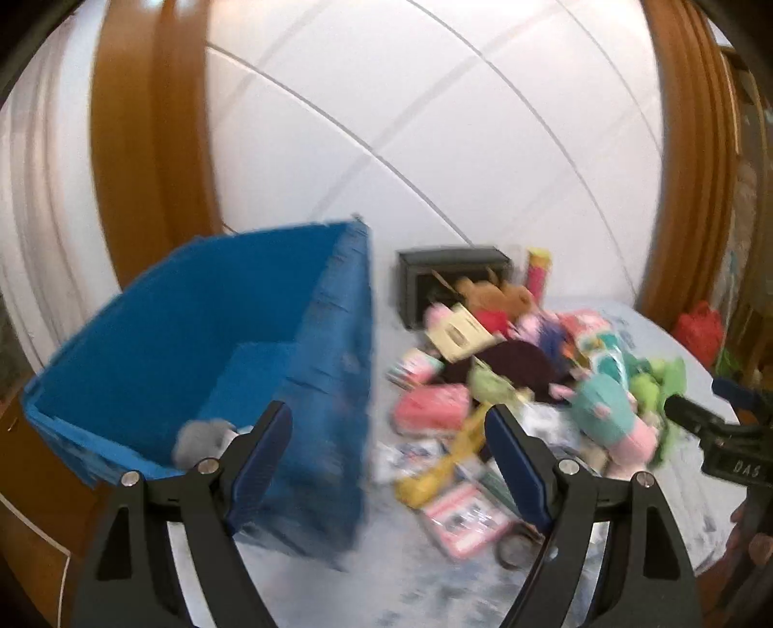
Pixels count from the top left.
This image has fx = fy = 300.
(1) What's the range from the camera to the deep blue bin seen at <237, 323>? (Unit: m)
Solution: 0.699 m
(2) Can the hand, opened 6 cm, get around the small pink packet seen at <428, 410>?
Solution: No
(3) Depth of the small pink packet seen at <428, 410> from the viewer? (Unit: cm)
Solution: 44.4 cm
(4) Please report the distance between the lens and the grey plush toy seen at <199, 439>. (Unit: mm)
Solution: 406 mm
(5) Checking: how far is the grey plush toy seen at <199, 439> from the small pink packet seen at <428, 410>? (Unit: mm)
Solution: 388 mm
